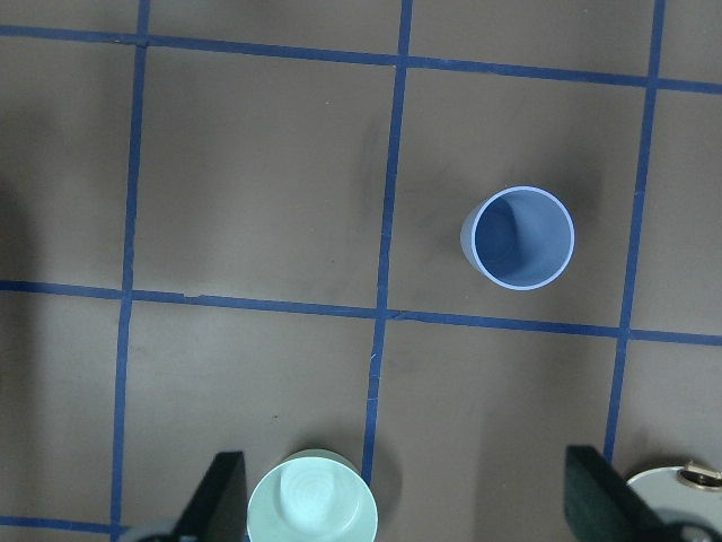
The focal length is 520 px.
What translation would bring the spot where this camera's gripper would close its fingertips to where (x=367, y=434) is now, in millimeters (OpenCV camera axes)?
(-8, 102, 354)

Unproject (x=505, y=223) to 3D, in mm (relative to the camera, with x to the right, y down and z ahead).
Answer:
(134, -45, 495)

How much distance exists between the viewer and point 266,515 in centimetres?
50.7

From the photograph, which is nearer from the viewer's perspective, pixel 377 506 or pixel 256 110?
pixel 256 110

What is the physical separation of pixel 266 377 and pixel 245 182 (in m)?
0.19

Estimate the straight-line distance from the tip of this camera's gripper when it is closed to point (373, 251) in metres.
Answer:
0.35

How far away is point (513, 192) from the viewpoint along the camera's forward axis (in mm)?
401

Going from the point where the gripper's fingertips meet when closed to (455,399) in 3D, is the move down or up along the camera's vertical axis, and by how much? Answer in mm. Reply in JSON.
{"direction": "down", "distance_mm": 67}

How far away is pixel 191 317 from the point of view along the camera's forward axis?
0.50m

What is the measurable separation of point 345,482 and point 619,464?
0.890 ft

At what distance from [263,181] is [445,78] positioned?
194mm

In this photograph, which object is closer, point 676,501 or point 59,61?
point 59,61

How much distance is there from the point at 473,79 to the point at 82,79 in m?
0.36

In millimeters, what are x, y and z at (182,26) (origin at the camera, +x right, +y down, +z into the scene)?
(-167, -225, 482)

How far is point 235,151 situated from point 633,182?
1.232 ft

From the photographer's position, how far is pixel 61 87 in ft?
1.59

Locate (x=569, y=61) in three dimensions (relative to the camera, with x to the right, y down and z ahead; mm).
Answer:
(191, -194, 485)

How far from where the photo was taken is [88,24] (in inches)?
18.94

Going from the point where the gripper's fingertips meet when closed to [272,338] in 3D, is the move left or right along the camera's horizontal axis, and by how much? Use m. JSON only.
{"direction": "left", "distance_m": 0.099}

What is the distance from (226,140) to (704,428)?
0.54 m

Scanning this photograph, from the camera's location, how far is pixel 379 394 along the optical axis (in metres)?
0.51

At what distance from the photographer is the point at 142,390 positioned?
51.0cm

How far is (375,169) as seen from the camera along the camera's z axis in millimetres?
493

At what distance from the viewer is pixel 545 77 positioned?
1.596 feet
